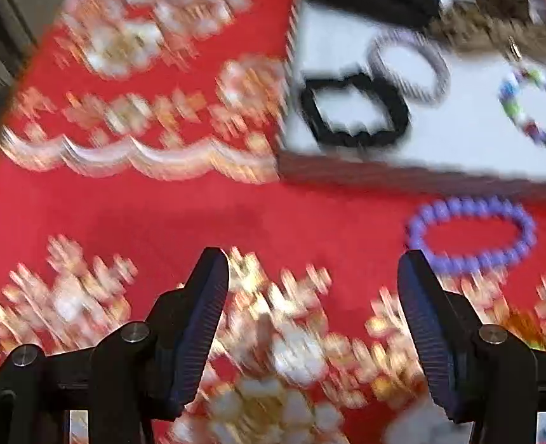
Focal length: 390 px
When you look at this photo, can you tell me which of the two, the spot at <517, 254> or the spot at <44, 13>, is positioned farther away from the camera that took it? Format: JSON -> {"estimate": "spot at <44, 13>"}
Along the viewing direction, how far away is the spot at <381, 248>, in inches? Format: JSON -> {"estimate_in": 8.1}
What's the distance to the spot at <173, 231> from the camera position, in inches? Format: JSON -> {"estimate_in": 8.3}
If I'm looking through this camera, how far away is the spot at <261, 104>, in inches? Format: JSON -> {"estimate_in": 9.4}
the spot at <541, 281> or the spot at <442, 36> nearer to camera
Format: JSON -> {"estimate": "spot at <541, 281>"}
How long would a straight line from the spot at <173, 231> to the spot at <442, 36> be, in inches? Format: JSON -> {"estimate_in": 8.9}
